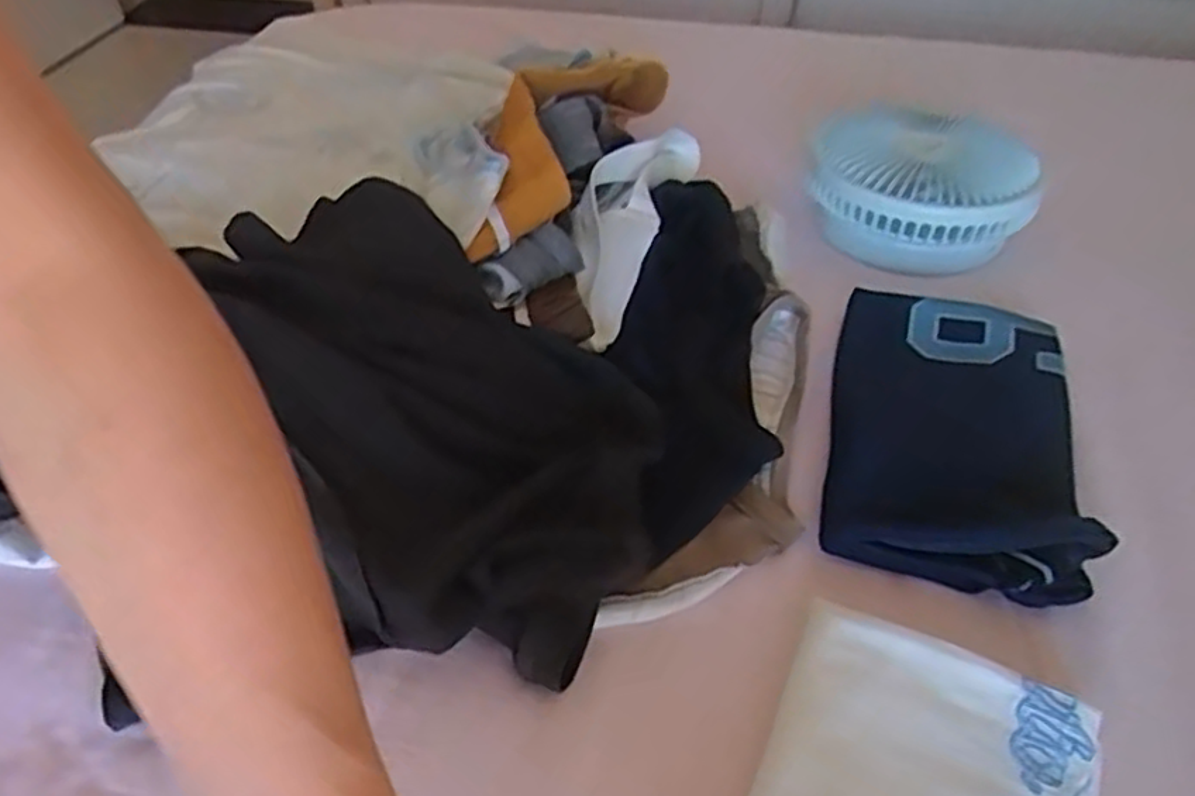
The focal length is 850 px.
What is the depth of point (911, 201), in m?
0.686
